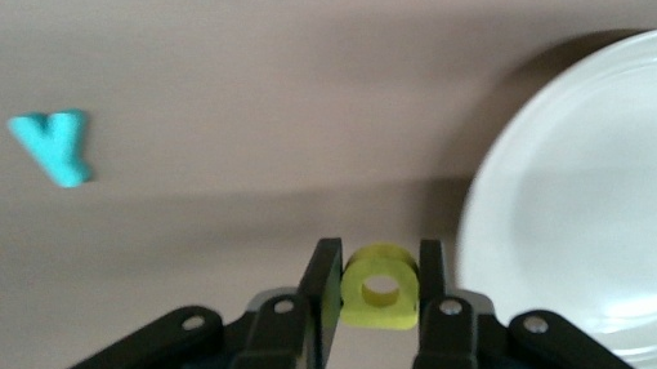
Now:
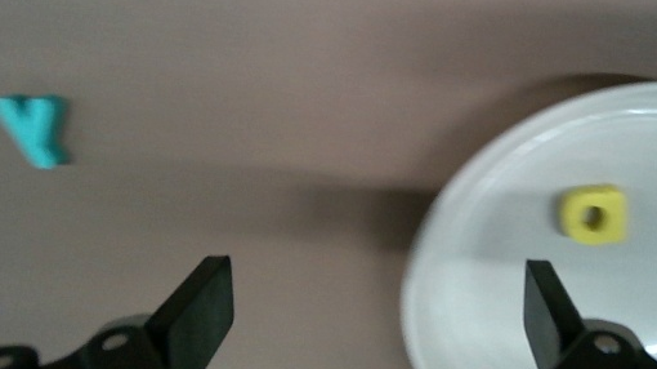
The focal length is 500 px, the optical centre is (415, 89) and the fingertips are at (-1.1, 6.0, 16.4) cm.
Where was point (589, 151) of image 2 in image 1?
[603, 112]
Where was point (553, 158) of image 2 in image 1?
[571, 123]
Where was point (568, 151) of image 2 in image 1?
[584, 115]
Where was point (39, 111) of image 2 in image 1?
[62, 127]
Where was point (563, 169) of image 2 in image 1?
[582, 132]
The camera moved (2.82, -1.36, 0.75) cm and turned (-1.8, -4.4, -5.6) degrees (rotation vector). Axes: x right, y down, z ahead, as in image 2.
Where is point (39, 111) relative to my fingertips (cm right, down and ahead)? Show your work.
Same point in image 1: (62, 127)
Lens distortion: small
Without the rotation = (62, 127) rotated by (1.8, 4.4, 5.6) degrees = (116, 79)
Shift in x = 116 - 39 = 77 px
Pixels from centre = 116 - 415 = -299 px
Depth = (focal length * move right - pixels from centre * move ahead) / shift = (500 * 2.82 - (-299) * 0.75) / 77 = (1410 - (-224.25)) / 77 = 1634.25 / 77 = 21.2 cm
Right of the camera: about -16.2 cm
Down from the camera: about 0.9 cm
From the fingertips = (right, down, depth) - fingertips = (-16.2, 0.9, 21.2) - (-1.1, 6.0, 16.4) = (-15.1, -5.1, 4.8) cm
Between the fingers? no
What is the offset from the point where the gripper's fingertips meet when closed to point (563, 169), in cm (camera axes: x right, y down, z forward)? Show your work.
Same point in image 1: (582, 132)
Lens distortion: small
Without the rotation = (582, 132) rotated by (1.8, 4.4, 5.6) degrees = (621, 136)
Shift in x = 621 - 563 = 58 px
Pixels from centre = 621 - 415 = 206 px
Depth = (focal length * move right - pixels from centre * move ahead) / shift = (500 * 2.82 - 206 * 0.75) / 58 = (1410 - 154.5) / 58 = 1255.5 / 58 = 21.6 cm
Right of the camera = (x - centre x) * depth / focal length = (563 - 415) * 21.6 / 500 = 6.4 cm
Down from the camera = (y - centre y) * depth / focal length = (169 - 89) * 21.6 / 500 = 3.5 cm
From the fingertips = (right, down, depth) - fingertips = (6.4, 3.5, 21.6) - (-1.1, 6.0, 16.4) = (7.5, -2.5, 5.2) cm
Between the fingers? no
